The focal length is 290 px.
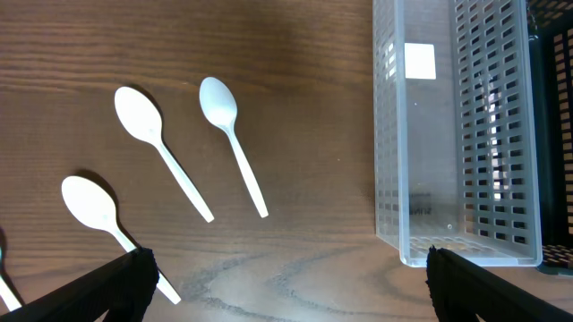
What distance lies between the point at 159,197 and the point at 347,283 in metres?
0.225

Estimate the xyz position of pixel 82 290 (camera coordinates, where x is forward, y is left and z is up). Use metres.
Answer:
(0.065, 0.046, -0.029)

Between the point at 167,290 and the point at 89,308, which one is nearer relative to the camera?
the point at 89,308

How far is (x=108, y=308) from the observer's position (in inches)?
2.87

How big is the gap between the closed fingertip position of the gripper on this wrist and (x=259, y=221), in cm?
22.7

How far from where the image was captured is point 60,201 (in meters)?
0.299

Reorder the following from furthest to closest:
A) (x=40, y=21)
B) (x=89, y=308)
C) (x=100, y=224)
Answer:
1. (x=40, y=21)
2. (x=100, y=224)
3. (x=89, y=308)

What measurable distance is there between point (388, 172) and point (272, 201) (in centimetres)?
12.5

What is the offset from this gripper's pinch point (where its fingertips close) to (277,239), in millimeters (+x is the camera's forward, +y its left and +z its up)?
(222, 12, -51)

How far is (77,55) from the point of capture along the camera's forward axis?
31.5 centimetres

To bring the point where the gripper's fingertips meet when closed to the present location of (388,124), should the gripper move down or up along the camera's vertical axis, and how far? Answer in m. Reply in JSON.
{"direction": "up", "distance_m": 0.070}

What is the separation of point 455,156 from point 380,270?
0.533 ft

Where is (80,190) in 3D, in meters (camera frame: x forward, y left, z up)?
(0.293, 0.212, -0.029)

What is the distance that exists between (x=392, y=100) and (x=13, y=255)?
0.404m

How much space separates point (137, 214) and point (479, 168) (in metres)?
0.371

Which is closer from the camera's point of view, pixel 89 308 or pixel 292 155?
pixel 89 308

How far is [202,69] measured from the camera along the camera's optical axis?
328mm

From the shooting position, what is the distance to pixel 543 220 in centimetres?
33.9

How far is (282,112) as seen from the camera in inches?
13.09

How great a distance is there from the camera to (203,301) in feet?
0.996

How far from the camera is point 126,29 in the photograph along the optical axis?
323 millimetres

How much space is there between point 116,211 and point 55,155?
0.088 m

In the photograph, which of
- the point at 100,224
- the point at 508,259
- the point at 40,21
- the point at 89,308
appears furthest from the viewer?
the point at 40,21

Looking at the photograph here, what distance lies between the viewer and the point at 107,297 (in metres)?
0.072

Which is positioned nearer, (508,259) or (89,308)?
(89,308)

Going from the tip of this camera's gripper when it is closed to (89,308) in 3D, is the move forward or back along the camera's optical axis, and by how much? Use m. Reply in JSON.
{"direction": "back", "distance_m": 0.030}

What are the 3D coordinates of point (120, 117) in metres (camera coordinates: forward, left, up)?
(0.304, 0.177, 0.046)
